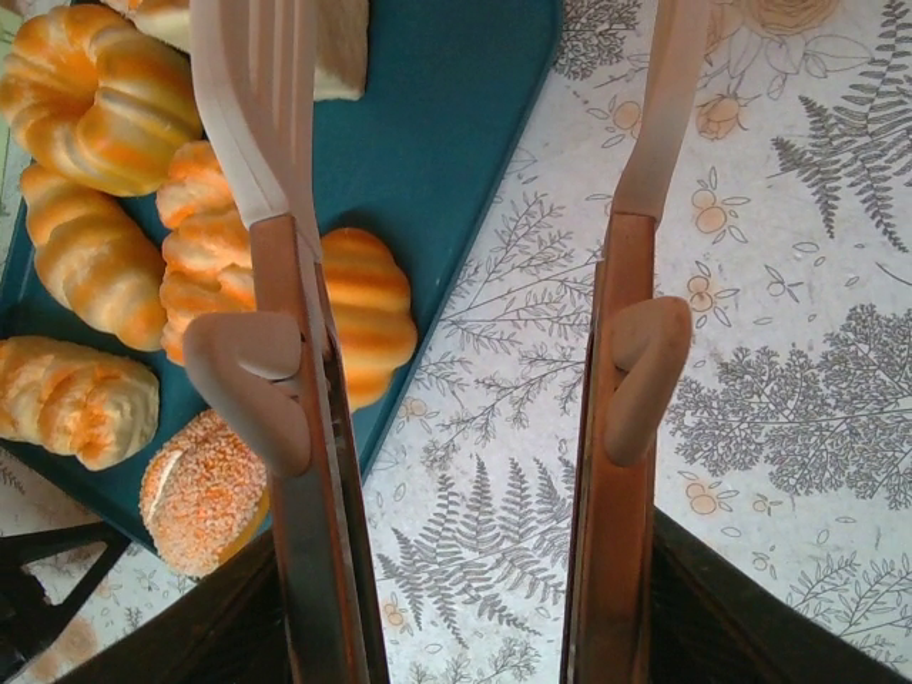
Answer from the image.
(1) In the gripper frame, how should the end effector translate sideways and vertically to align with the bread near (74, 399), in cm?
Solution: To center the bread near (74, 399) on the tool axis, the gripper moves 20.9 cm to the left and 8.7 cm down.
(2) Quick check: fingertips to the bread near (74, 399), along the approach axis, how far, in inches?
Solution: Roughly 7.1 in.
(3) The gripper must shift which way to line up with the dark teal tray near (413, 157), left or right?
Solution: That's left.
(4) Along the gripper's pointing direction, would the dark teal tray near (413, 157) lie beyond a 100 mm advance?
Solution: yes
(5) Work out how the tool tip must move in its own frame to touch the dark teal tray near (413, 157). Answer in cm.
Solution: Go 2.5 cm to the left, 3.2 cm up and 21.8 cm forward.
